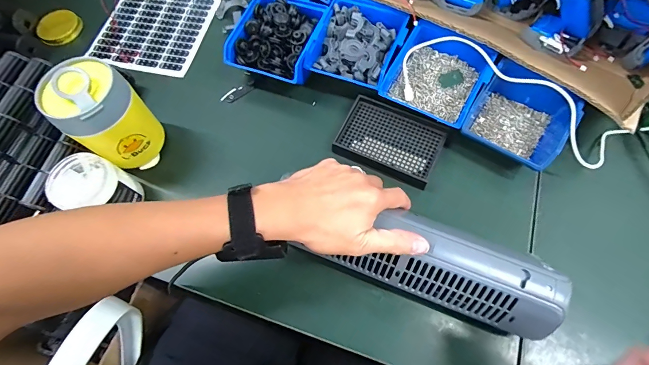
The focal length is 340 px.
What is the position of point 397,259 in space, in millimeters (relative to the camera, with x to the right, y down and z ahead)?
(75, 79, 354)

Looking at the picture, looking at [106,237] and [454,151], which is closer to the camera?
[106,237]

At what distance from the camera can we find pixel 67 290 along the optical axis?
0.267 m

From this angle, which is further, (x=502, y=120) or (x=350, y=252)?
(x=502, y=120)

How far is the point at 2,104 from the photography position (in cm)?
45.2

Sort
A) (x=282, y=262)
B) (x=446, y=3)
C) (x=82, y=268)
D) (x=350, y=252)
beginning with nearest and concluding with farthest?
1. (x=82, y=268)
2. (x=350, y=252)
3. (x=282, y=262)
4. (x=446, y=3)

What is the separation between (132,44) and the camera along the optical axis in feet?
1.950

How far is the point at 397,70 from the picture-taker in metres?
0.476

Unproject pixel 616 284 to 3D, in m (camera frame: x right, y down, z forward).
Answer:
(0.372, 0.130, 0.440)

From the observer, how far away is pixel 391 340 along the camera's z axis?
0.382m

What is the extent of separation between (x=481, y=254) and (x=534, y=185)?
0.553 ft

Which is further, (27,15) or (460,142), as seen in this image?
(27,15)

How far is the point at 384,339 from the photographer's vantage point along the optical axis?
38.4 cm

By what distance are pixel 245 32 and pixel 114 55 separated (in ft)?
0.831

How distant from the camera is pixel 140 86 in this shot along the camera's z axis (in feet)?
1.811

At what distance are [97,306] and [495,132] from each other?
617 mm

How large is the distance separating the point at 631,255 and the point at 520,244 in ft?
0.484

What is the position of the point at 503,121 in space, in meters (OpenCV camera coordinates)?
(0.246, -0.083, 0.472)

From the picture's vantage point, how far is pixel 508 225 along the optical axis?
1.447ft

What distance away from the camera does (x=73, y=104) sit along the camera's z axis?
383 millimetres

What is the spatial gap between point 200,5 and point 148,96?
205 millimetres

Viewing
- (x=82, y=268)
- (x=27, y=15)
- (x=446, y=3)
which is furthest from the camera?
(x=27, y=15)

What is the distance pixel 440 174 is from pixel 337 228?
0.222m
